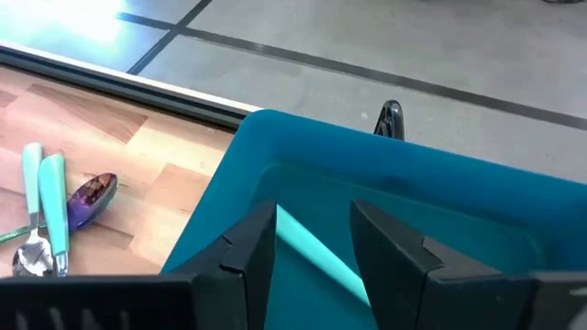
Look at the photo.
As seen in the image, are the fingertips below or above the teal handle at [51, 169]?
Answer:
below
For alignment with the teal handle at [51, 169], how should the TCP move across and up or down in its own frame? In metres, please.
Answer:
left 0.240 metres; down 0.048 metres
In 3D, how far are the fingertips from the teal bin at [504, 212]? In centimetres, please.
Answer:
about 20.0 centimetres
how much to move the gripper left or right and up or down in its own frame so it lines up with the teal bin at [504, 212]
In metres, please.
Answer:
right 0.155 metres; down 0.061 metres
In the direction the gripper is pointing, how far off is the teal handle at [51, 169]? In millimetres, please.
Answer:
about 166 millimetres
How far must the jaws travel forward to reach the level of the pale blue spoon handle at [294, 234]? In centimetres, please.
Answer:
about 10.9 centimetres
